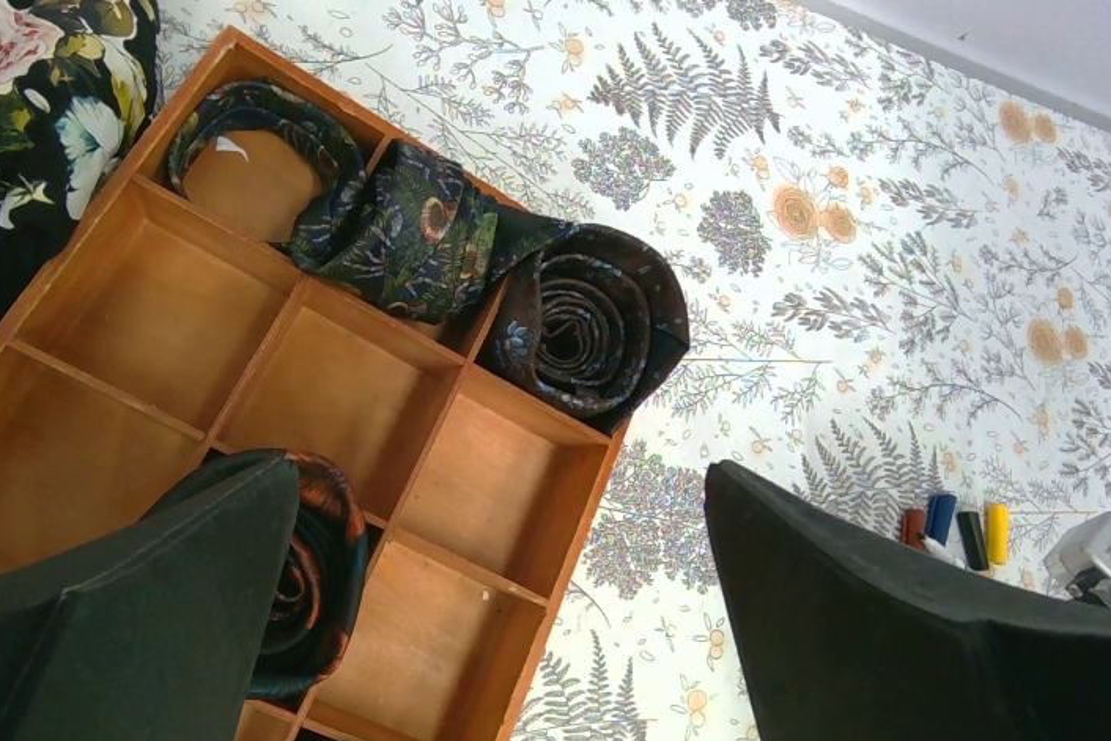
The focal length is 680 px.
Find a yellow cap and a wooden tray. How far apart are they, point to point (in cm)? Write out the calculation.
Yellow cap: pixel (996, 512), depth ≈ 48.4 cm
Wooden tray: pixel (172, 353), depth ≈ 31.7 cm
Offset in the image plane ≈ 52.1 cm
Depth offset = 48.4 - 31.7 = 16.7 cm
Straight-line distance = sqrt(offset in the image plane^2 + depth offset^2) = sqrt(52.1^2 + 16.7^2) = 54.7 cm
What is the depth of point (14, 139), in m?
0.24
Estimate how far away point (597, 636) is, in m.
0.37
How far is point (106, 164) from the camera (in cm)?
27.2
